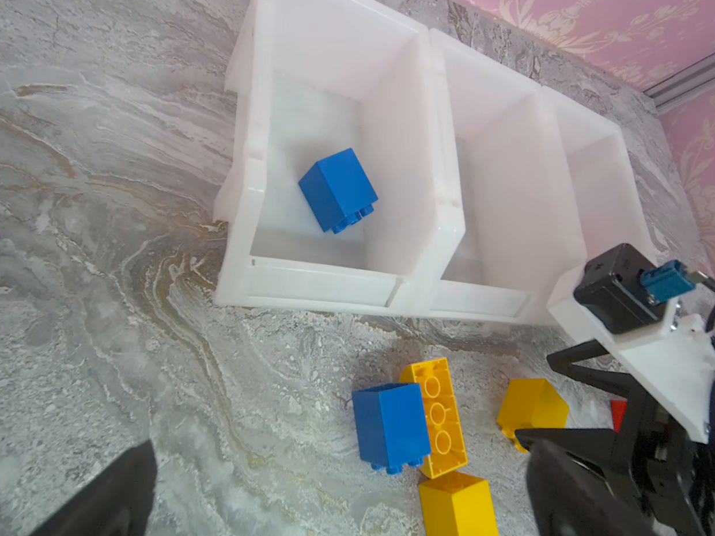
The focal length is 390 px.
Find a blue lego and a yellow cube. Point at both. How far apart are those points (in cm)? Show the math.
Blue lego: at (336, 187), depth ≈ 24.8 cm
Yellow cube: at (458, 511), depth ≈ 23.0 cm
Difference in the image plane ≈ 19.7 cm
Depth difference = 24.8 − 23.0 = 1.8 cm
Distance = √(difference in the image plane² + depth difference²) = √(19.7² + 1.8²) = 19.8 cm
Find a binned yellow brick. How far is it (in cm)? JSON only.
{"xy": [447, 458], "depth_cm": 25.2}
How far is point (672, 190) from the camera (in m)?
0.603
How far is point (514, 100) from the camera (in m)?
0.326
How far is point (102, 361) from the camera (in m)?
0.193
